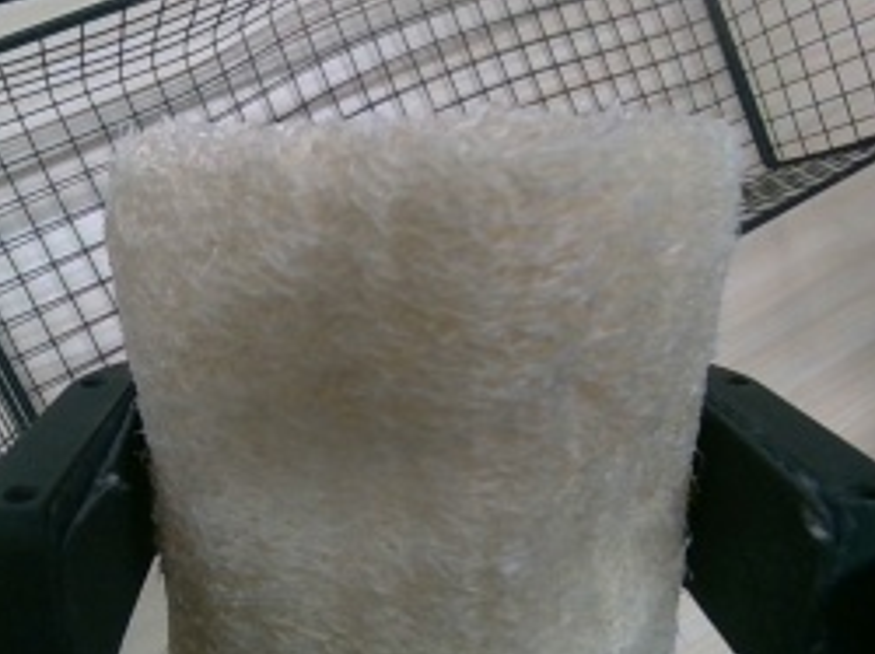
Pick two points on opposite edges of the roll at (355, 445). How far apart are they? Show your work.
Physical span ≈ 5.4 cm
Edges: (152, 445), (691, 445)
Span in the image = 691 - 152 = 539 px
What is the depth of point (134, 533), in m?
0.083
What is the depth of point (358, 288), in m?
0.063
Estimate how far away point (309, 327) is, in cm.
6.5
